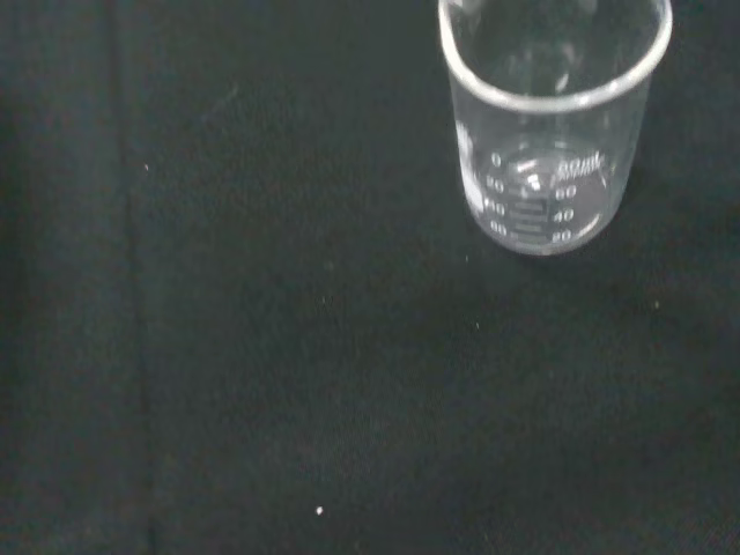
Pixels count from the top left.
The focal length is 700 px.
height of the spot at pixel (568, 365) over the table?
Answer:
approximately 0.0 centimetres
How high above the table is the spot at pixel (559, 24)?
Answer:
approximately 5.3 centimetres
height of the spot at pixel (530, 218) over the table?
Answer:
approximately 2.3 centimetres
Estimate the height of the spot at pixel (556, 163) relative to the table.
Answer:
approximately 5.1 centimetres
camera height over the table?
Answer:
approximately 20.5 centimetres
